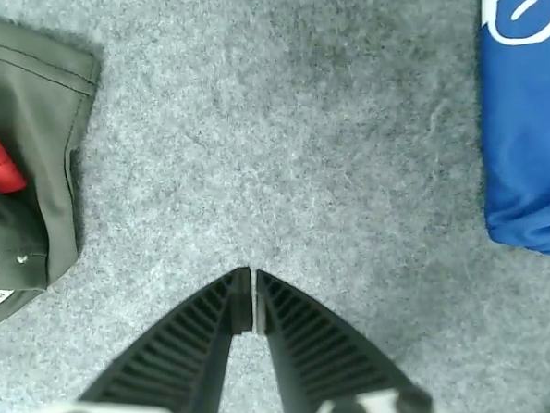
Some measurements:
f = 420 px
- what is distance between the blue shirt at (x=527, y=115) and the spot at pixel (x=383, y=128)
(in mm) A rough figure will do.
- Straight line: 66 mm.
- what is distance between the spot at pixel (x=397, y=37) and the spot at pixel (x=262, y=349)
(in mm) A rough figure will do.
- Straight line: 184 mm.
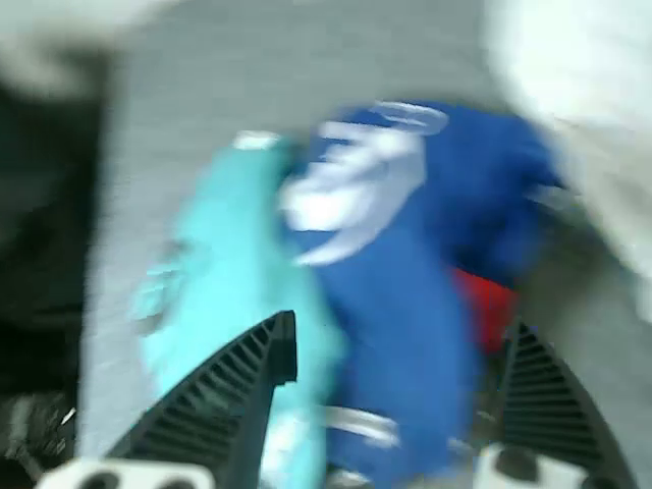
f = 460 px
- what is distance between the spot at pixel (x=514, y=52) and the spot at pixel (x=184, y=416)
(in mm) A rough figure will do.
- Straight line: 280 mm.
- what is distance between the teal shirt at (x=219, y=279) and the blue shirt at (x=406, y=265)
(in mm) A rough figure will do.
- Straight line: 115 mm.
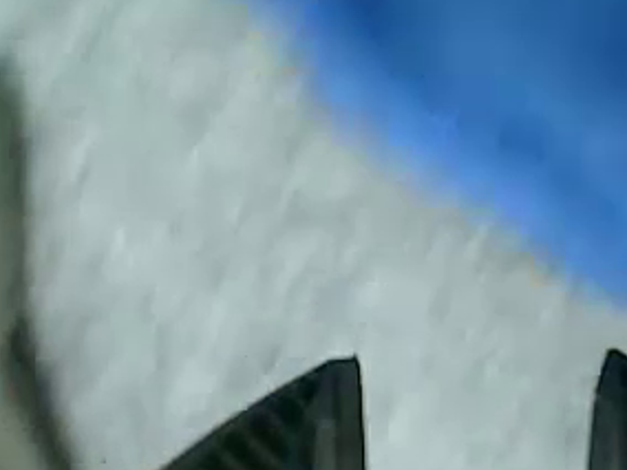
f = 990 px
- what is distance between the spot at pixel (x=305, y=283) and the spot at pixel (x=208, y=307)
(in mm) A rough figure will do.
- Straight line: 21 mm.
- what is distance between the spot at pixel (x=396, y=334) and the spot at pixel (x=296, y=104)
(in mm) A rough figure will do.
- Straight line: 50 mm.
